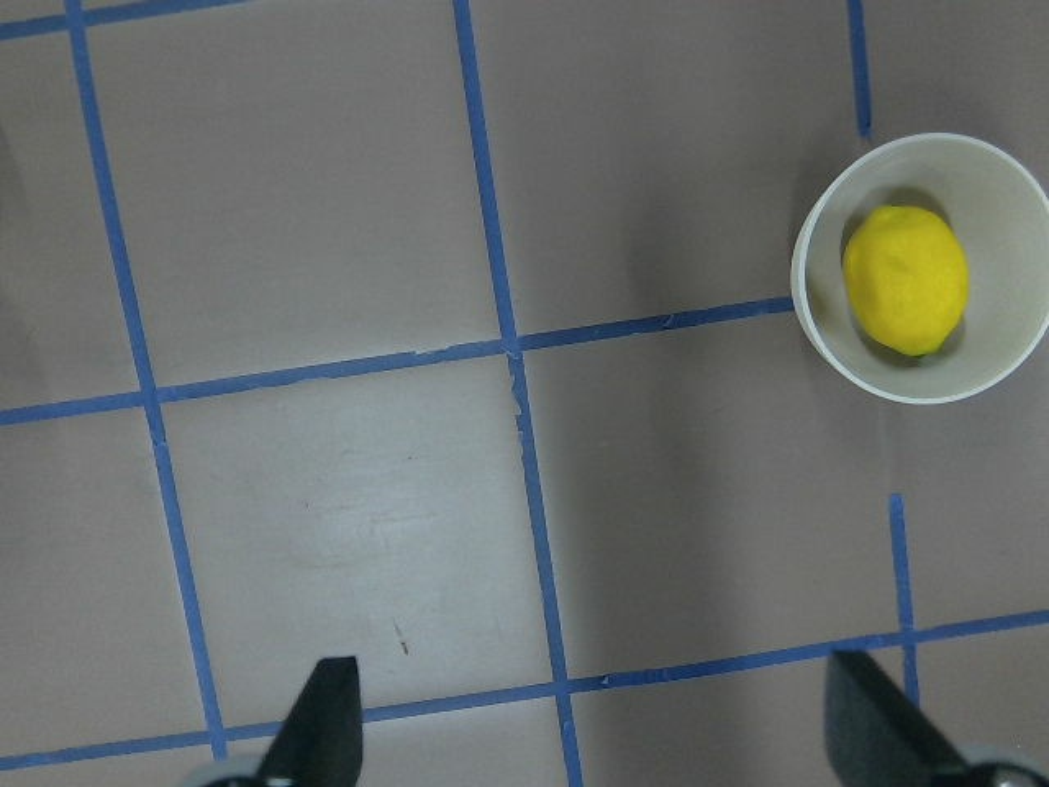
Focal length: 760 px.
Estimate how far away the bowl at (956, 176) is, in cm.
42.4
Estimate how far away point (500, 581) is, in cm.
51.6
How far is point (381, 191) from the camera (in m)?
0.48
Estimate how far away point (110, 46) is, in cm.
47.3
